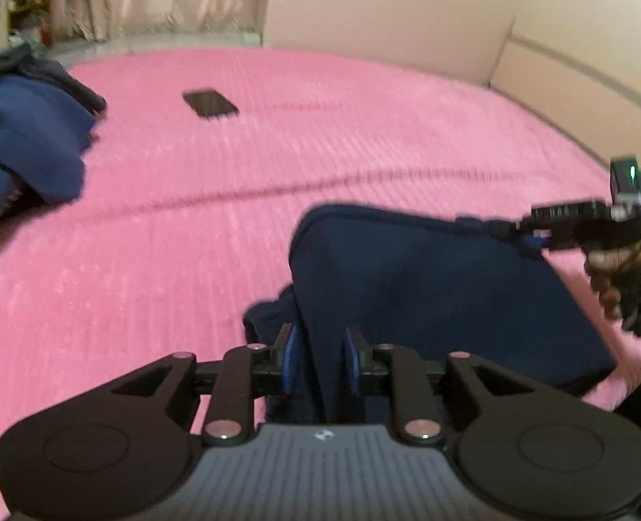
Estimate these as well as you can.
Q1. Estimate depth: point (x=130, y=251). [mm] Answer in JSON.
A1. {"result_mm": 284}

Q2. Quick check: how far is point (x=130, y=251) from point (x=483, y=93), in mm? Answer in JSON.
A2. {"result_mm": 1420}

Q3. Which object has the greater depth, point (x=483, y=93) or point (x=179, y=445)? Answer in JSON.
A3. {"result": "point (x=483, y=93)"}

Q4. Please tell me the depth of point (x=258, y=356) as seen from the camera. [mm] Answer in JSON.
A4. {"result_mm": 101}

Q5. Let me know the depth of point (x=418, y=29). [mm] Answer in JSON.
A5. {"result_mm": 1178}

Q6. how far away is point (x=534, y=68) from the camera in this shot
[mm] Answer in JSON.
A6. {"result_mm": 1174}

